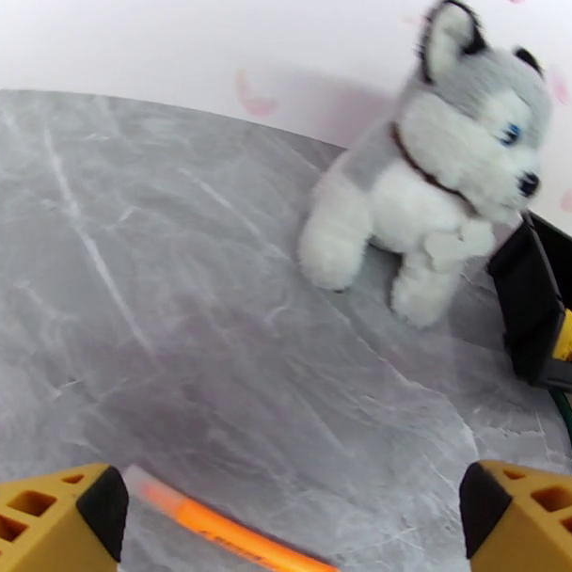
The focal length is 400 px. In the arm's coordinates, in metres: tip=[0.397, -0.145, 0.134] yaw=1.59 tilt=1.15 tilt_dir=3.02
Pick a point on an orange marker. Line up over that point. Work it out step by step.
Orange marker: pixel (193, 515)
Spot straight below the gripper: (229, 518)
Gap right in the picture: about -0.019 m
Gap up in the picture: about -0.001 m
Picture right, in the arm's axes = (cos(yaw), sin(yaw)) = (cos(1.59), sin(1.59)) = (-0.019, 1.000)
Picture up, in the arm's axes = (-sin(yaw), cos(yaw)) = (-1.000, -0.019)
Move = gap right * picture right + gap up * picture up = -0.019 * (-0.019, 1.000) + (-0.001) * (-1.000, -0.019) = (0.001, -0.019) m
Goal = tip + move = (0.397, -0.145) + (0.001, -0.019) = (0.398, -0.164) m
Distance to move = sqrt(0.001^2 + (-0.019)^2) = 0.019 m
Already lined up (within 0.02 m)? 0.019 < 0.02, so yes
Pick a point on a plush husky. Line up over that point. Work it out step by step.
Plush husky: pixel (449, 167)
Spot straight below the gripper: (229, 518)
Gap right in the picture: about 0.088 m
Gap up in the picture: about 0.168 m
Picture right, in the arm's axes = (cos(yaw), sin(yaw)) = (cos(1.59), sin(1.59)) = (-0.019, 1.000)
Picture up, in the arm's axes = (-sin(yaw), cos(yaw)) = (-1.000, -0.019)
Move = gap right * picture right + gap up * picture up = 0.088 * (-0.019, 1.000) + 0.168 * (-1.000, -0.019) = (-0.170, 0.085) m
Goal = tip + move = (0.397, -0.145) + (-0.170, 0.085) = (0.227, -0.060) m
Distance to move = sqrt((-0.170)^2 + 0.085^2) = 0.190 m
Already lined up (within 0.02 m)? 0.190 >= 0.02, so no
